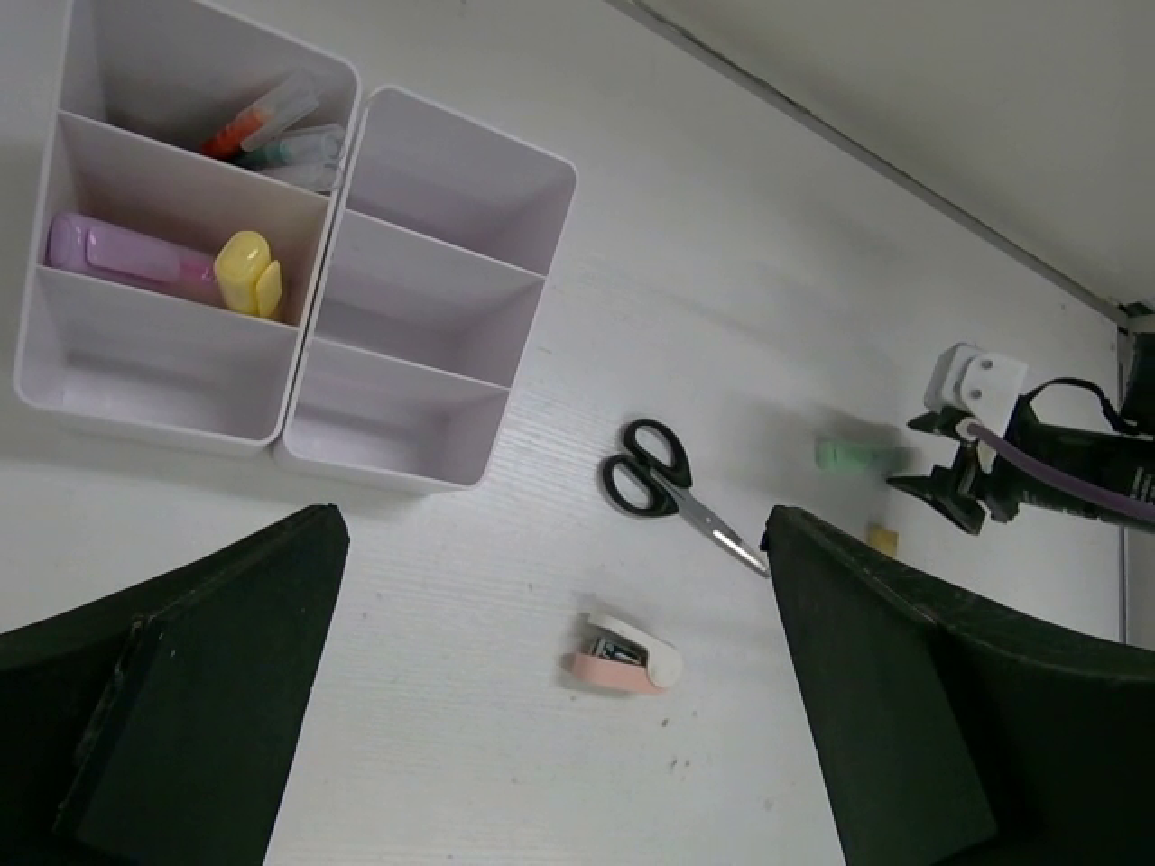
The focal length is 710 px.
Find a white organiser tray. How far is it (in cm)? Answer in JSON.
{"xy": [383, 370], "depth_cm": 32.6}
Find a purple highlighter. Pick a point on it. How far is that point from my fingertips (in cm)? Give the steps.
Where the fingertips would meet: at (555, 520), depth ≈ 14.9 cm
Purple highlighter: at (91, 248), depth ≈ 25.9 cm
Forward = object depth − fingertip depth = 25.9 − 14.9 = 11.0 cm
Right of the fingertips ≈ -17.6 cm
Down from the fingertips ≈ -8.9 cm
Straight-line distance = √(forward² + right² + down²) = √(11.0² + (-17.6)² + (-8.9)²) = 22.6 cm
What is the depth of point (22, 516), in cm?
31.3
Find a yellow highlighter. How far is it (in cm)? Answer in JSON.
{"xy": [246, 271], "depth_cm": 25.9}
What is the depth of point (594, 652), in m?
0.43
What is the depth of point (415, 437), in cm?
40.0
